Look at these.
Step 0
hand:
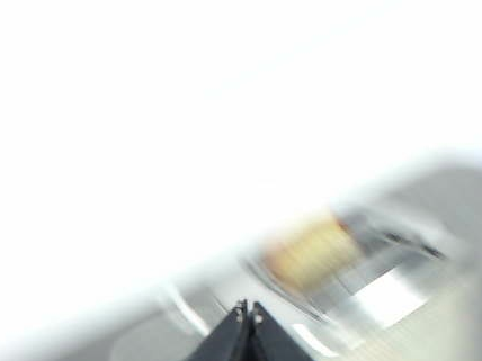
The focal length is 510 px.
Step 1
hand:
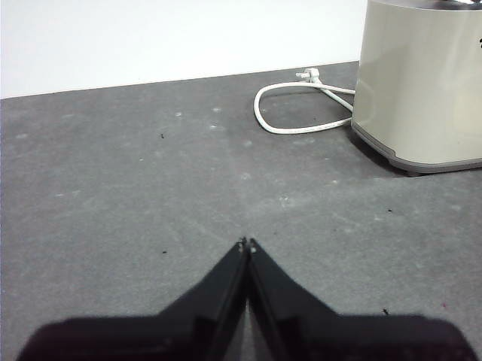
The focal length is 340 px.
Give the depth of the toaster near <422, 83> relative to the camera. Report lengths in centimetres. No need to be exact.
The toaster near <422, 83> sits about 33 centimeters away.

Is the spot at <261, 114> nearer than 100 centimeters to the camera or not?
yes

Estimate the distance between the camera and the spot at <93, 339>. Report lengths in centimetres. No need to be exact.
Depth: 5 centimeters.

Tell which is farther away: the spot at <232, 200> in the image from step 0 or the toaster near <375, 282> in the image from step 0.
The spot at <232, 200> in the image from step 0 sits farther back.

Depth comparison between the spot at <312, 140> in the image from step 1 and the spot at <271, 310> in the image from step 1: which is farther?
It would be the spot at <312, 140> in the image from step 1.

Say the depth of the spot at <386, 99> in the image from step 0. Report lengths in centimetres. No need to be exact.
Its depth is about 114 centimeters.

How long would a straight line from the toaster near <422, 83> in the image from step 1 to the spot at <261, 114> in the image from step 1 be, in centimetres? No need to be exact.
That's roughly 28 centimeters.

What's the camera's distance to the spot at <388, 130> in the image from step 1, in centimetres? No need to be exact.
About 37 centimeters.

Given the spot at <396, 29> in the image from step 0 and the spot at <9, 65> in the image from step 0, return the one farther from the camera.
Looks like the spot at <396, 29> in the image from step 0.

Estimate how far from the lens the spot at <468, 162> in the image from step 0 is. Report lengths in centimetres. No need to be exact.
Roughly 109 centimeters.

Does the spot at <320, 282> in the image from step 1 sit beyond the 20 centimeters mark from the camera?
yes

